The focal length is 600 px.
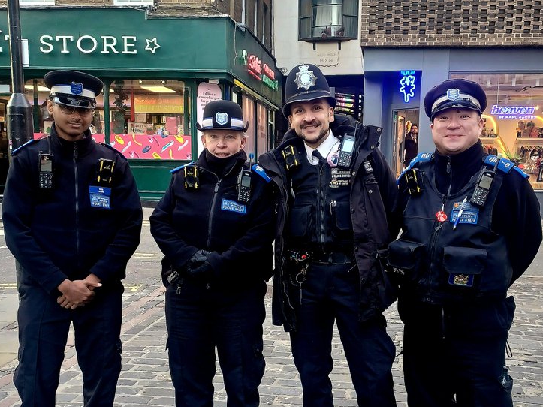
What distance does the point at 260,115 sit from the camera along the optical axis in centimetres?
2296

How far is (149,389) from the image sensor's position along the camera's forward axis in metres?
4.57

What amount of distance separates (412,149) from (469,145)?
51.2 feet

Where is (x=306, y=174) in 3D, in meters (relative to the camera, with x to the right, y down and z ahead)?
(0.18, -0.15, 3.17)

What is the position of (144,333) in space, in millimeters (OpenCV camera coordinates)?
(-1274, 1309, 6087)

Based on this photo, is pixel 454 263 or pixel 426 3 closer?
pixel 454 263

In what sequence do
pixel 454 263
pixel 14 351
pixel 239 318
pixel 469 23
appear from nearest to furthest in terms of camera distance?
pixel 454 263 → pixel 239 318 → pixel 14 351 → pixel 469 23

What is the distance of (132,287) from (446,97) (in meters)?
6.07

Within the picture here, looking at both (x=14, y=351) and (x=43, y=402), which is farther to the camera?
(x=14, y=351)

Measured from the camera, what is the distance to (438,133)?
9.78 feet

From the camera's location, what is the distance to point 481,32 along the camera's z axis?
15.3m

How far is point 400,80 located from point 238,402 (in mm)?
14573

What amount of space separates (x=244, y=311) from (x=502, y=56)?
14.2 meters

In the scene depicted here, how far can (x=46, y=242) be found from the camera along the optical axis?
126 inches

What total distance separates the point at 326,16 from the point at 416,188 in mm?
23750

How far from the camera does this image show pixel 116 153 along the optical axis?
3.50m

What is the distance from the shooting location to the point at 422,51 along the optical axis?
51.9ft

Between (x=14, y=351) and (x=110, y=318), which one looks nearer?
(x=110, y=318)

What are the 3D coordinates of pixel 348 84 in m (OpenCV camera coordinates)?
(3.43, -5.20, 26.79)

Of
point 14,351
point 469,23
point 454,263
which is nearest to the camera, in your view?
point 454,263

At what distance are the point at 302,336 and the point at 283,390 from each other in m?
1.55

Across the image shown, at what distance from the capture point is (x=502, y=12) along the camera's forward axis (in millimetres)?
15177

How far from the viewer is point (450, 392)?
10.1ft
